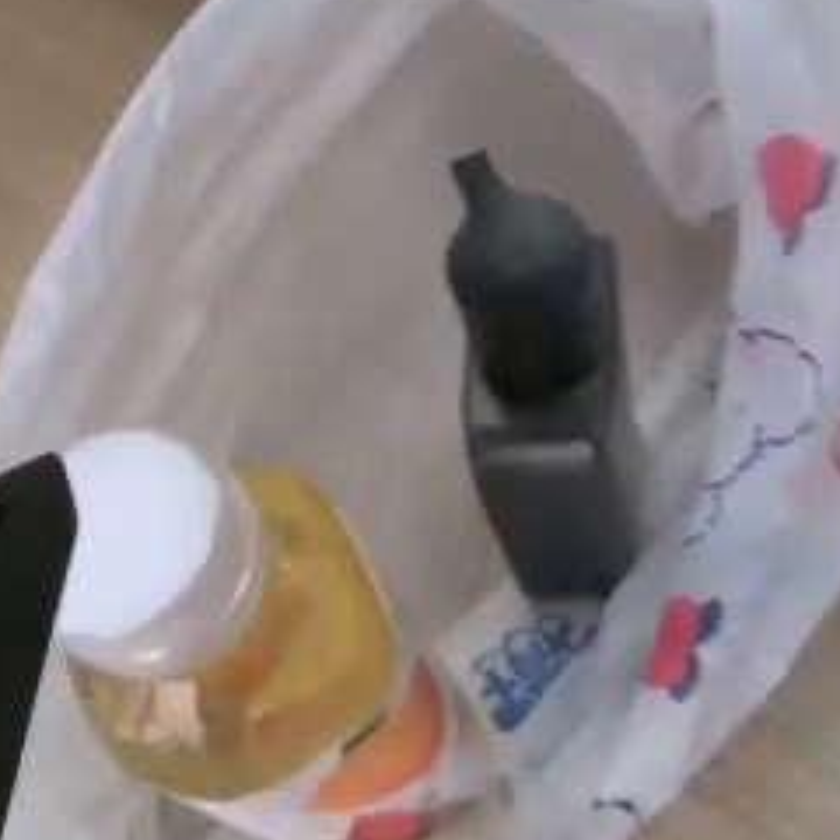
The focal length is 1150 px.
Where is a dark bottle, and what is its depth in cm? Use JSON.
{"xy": [551, 432], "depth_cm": 28.0}
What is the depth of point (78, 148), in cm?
46.3
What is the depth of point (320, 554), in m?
0.22
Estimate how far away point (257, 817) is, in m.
0.25
